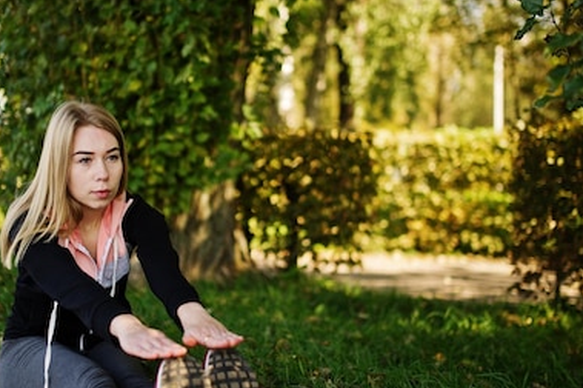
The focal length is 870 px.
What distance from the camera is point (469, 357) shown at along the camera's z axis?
5113mm

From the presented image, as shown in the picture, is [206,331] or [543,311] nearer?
[206,331]

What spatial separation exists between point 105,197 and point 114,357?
26.7 inches

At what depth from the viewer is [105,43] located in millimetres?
6596

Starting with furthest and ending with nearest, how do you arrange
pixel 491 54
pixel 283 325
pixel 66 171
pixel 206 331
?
1. pixel 491 54
2. pixel 283 325
3. pixel 66 171
4. pixel 206 331

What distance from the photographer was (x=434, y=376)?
412cm

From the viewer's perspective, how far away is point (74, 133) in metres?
3.60

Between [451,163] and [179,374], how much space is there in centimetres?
1047

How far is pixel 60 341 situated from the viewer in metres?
3.77

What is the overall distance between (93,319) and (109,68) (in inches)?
151

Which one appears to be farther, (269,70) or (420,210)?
(420,210)

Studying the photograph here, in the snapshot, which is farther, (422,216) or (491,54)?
(491,54)

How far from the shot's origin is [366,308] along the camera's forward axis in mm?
6951

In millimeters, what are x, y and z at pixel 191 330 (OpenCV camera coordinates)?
(-353, 480, 3065)

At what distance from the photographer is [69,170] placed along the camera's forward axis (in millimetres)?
3605

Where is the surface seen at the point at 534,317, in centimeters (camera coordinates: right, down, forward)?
(183, 93, 667)

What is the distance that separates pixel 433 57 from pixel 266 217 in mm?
31082

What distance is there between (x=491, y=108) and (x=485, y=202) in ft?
142

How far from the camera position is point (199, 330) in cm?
305

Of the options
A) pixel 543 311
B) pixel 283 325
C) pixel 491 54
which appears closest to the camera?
pixel 283 325

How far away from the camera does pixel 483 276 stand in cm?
1052

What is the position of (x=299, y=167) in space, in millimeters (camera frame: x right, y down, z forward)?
(71, -255, 8262)

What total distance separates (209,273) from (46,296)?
3.87 meters
